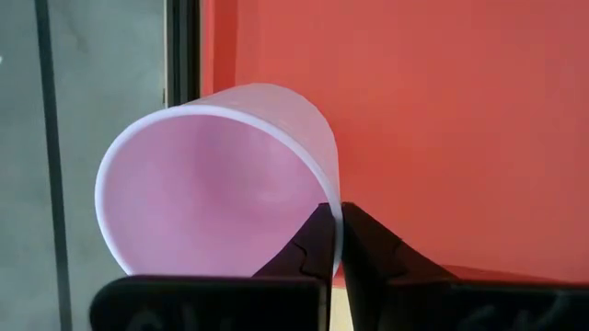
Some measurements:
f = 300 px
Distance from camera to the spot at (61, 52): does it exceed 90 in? no
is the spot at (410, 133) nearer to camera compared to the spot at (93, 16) yes
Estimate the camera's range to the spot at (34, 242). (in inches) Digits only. 58.0
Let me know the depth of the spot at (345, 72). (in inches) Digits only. 9.2
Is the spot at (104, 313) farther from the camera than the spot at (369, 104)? no
